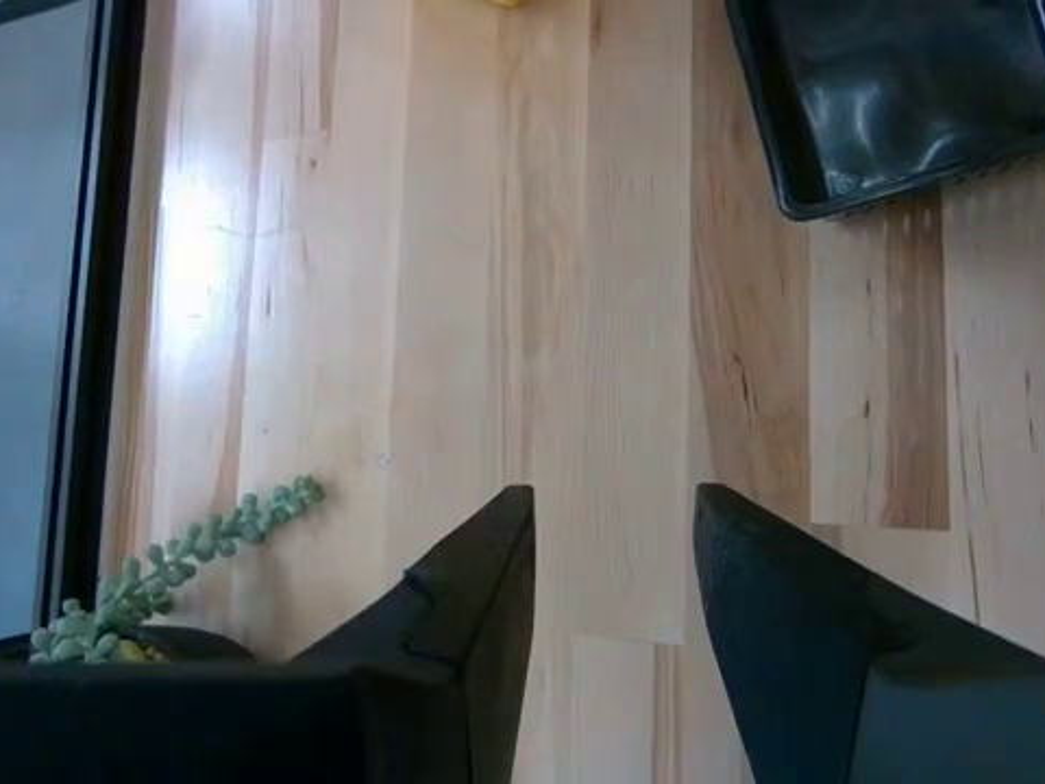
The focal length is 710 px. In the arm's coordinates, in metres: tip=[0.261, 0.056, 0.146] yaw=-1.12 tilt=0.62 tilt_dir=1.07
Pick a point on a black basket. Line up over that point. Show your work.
Black basket: at (913, 94)
Where the gripper would land: (758, 508)
Offset right in the picture: about 0.061 m
Offset up in the picture: about 0.147 m
Picture right, in the arm's axes = (cos(yaw), sin(yaw)) = (cos(-1.12), sin(-1.12)) = (0.436, -0.900)
Picture up, in the arm's axes = (-sin(yaw), cos(yaw)) = (0.900, 0.436)
Move = offset right * picture right + offset up * picture up = 0.061 * (0.436, -0.900) + 0.147 * (0.900, 0.436) = (0.159, 0.009) m
Goal = tip + move = (0.261, 0.056) + (0.159, 0.009) = (0.420, 0.065) m
Distance to move = sqrt(0.159^2 + 0.009^2) = 0.159 m
Lined up before moving (within 0.02 m)? 0.159 >= 0.02, so no
